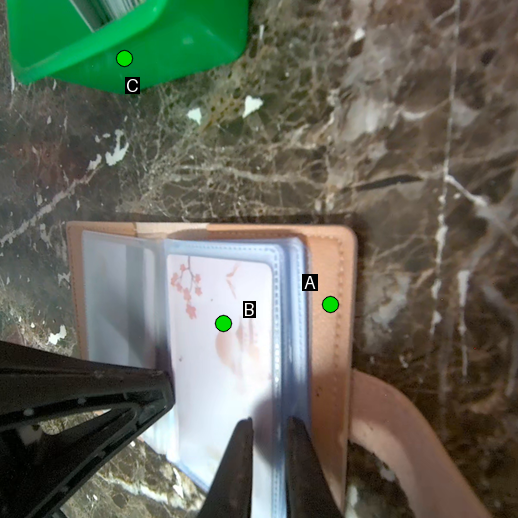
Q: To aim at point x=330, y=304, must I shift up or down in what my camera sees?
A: Up in the wrist-cam view.
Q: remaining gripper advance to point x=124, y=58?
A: Still 2.2 inches.
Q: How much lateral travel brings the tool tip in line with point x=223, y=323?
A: Close to 0.5 inches to the left.
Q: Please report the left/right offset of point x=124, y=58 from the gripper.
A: It's 1.8 inches to the left.
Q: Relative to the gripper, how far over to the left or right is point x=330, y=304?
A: Maybe 0.8 inches to the right.
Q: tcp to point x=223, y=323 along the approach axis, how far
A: About 0.9 inches along the axis.
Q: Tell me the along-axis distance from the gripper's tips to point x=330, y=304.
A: That'd be 0.5 inches.
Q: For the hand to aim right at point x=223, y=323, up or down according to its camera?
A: Shift up.
